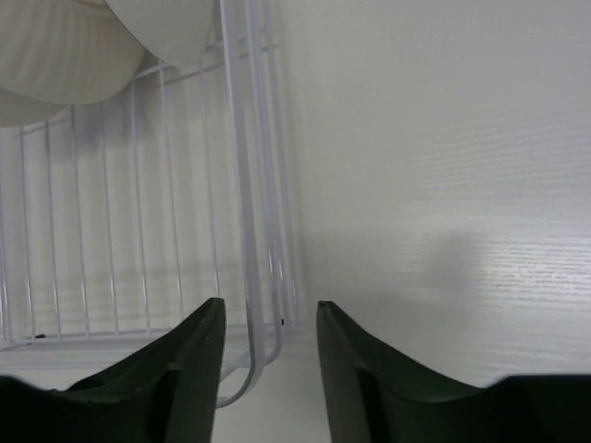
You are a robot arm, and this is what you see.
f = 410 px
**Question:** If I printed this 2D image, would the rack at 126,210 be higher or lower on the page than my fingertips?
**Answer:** The rack at 126,210 is higher in the 2D image.

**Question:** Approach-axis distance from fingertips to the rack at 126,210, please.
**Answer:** About 16.1 cm along the axis.

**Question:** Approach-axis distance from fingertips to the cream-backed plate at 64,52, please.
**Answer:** About 15.8 cm along the axis.

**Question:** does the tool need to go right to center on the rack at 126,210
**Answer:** No

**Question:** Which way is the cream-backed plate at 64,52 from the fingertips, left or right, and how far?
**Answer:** 11.7 cm left, roughly.

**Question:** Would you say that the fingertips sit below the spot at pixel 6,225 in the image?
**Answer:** Yes.

